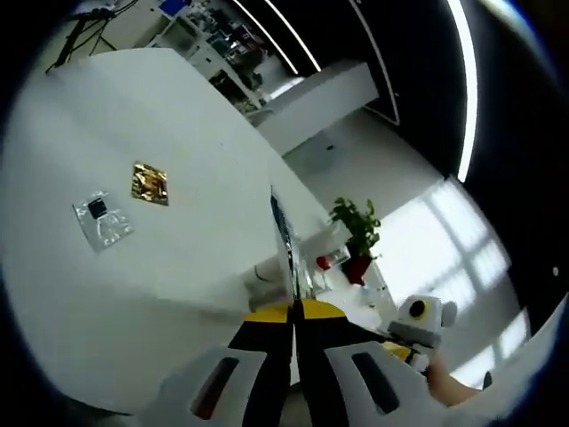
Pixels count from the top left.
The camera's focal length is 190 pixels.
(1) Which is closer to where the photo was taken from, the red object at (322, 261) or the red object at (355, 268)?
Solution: red object at (322, 261)
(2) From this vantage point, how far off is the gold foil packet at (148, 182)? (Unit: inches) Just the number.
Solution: 8.7
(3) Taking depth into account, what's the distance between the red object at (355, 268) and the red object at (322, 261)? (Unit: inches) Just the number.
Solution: 34.8
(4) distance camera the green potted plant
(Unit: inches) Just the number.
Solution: 39.6
